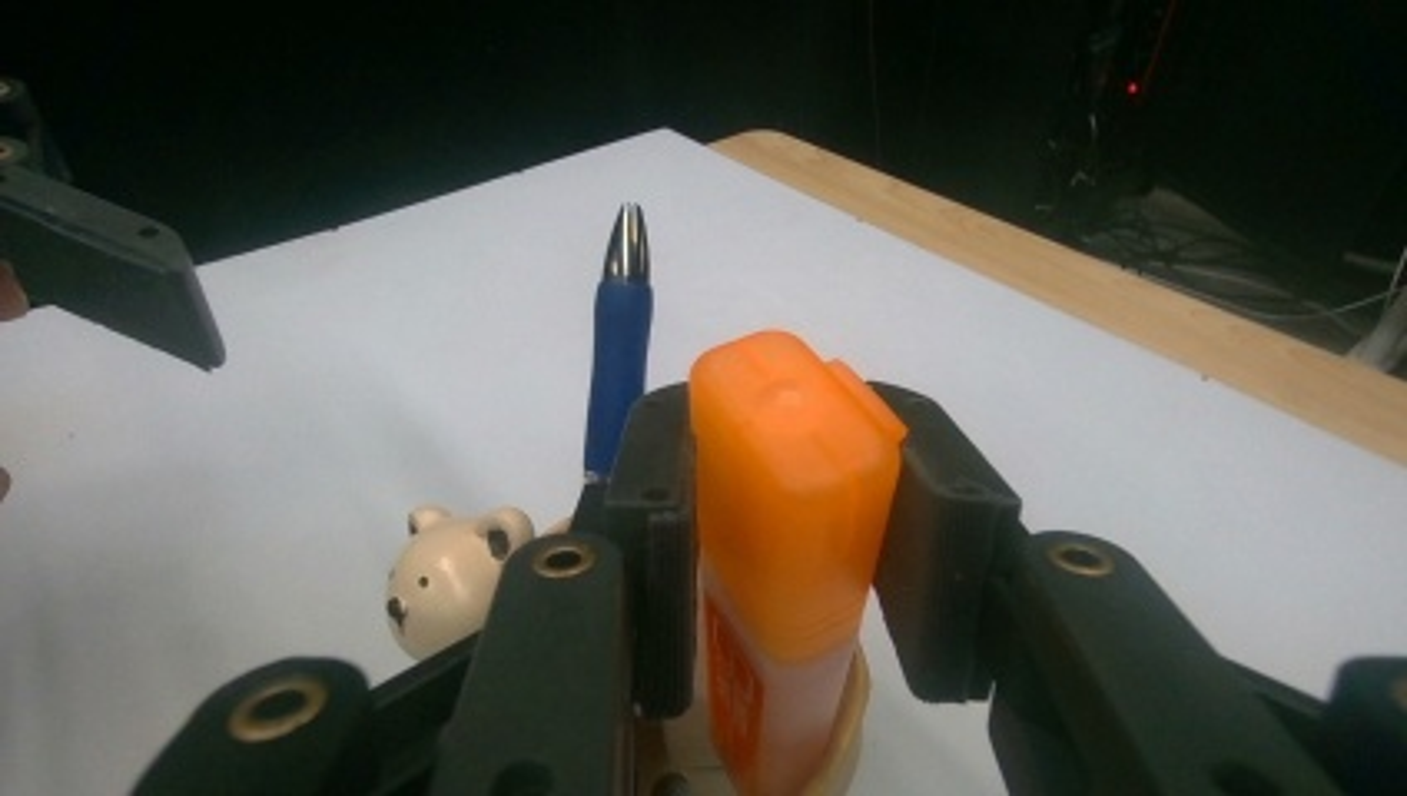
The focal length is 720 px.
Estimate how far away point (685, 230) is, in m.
0.426
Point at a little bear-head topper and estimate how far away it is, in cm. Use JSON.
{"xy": [443, 585], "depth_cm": 11.5}
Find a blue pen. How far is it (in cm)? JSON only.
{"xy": [622, 290], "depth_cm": 14.0}
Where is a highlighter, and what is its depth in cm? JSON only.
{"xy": [798, 432], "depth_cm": 7.3}
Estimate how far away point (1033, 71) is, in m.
1.340
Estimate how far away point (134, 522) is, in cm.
25.7
